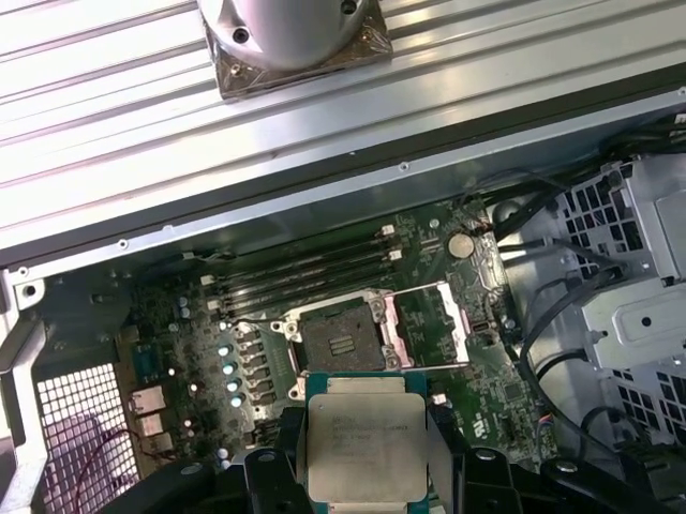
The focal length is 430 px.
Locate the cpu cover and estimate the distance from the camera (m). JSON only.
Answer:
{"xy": [429, 320], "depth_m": 0.341}

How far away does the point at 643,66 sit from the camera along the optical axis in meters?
0.360

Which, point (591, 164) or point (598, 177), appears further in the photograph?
point (591, 164)

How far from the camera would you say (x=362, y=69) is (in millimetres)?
382

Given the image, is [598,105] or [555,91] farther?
[555,91]

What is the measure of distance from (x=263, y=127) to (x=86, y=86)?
167 mm

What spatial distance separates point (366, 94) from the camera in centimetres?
38.0

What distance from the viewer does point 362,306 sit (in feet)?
1.115

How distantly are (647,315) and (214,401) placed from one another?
0.311m

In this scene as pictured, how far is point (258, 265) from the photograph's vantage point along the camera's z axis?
347 mm

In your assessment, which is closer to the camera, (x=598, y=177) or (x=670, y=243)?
(x=670, y=243)

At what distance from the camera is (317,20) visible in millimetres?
327

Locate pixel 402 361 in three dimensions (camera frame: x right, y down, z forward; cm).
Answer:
(4.8, 7.7, 33.0)

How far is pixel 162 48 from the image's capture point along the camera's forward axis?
387 mm

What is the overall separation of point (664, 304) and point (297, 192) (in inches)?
9.23

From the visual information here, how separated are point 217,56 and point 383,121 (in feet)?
0.519

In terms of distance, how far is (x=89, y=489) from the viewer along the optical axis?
249 mm

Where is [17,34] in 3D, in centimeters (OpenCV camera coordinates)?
(-29.4, -20.7, 38.4)
